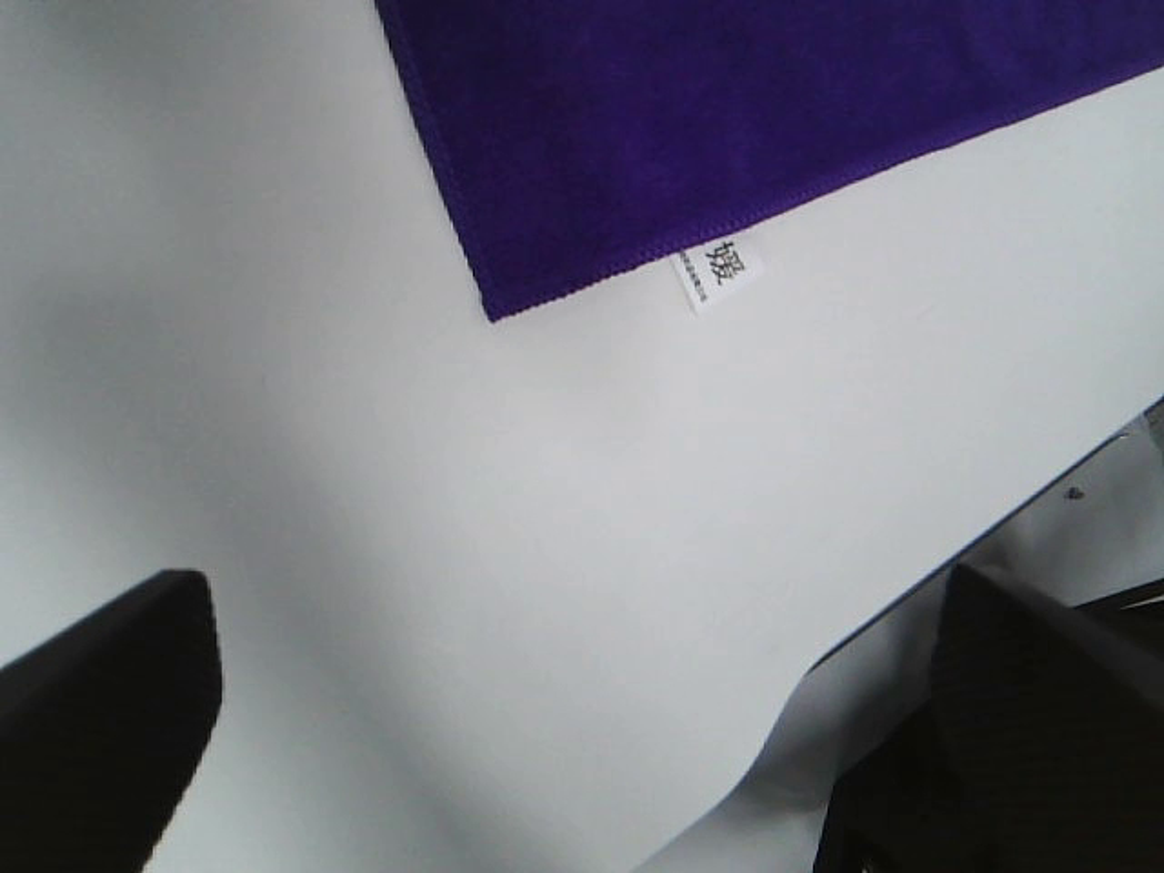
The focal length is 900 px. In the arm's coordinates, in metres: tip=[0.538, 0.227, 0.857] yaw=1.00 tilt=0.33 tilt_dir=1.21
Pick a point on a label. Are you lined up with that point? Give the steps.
Label: pixel (721, 268)
Where the gripper would land: (416, 380)
Error right in the picture ~ 0.090 m
Error up in the picture ~ 0.026 m
Picture right, in the arm's axes = (cos(yaw), sin(yaw)) = (cos(1.00), sin(1.00)) = (0.540, 0.841)
Picture up, in the arm's axes = (-sin(yaw), cos(yaw)) = (-0.841, 0.540)
Move = error right * picture right + error up * picture up = 0.090 * (0.540, 0.841) + 0.026 * (-0.841, 0.540) = (0.027, 0.090) m
New position = tip + move = (0.538, 0.227) + (0.027, 0.090) = (0.565, 0.317) m
Length of the move = sqrt(0.027**2 + 0.090**2) = 0.094 m
Lined up (within 0.02 m)? 0.094 >= 0.02, so no
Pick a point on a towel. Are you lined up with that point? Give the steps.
Towel: pixel (604, 137)
Where the gripper would land: (416, 380)
Error right in the picture ~ 0.053 m
Error up in the picture ~ 0.062 m
Picture right, in the arm's axes = (cos(yaw), sin(yaw)) = (cos(1.00), sin(1.00)) = (0.540, 0.841)
Picture up, in the arm's axes = (-sin(yaw), cos(yaw)) = (-0.841, 0.540)
Move = error right * picture right + error up * picture up = 0.053 * (0.540, 0.841) + 0.062 * (-0.841, 0.540) = (-0.024, 0.078) m
New position = tip + move = (0.538, 0.227) + (-0.024, 0.078) = (0.514, 0.305) m
Length of the move = sqrt((-0.024)**2 + 0.078**2) = 0.082 m
Lined up (within 0.02 m)? 0.082 >= 0.02, so no
